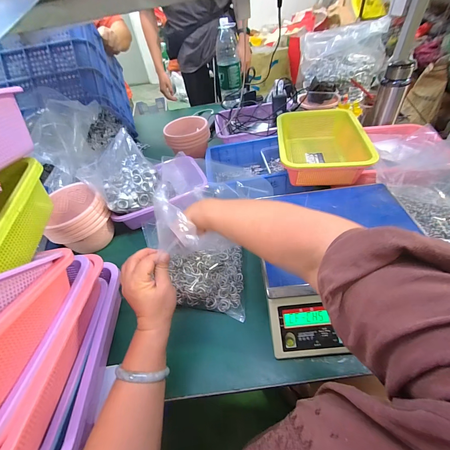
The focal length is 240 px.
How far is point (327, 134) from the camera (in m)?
0.553
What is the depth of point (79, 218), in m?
0.533
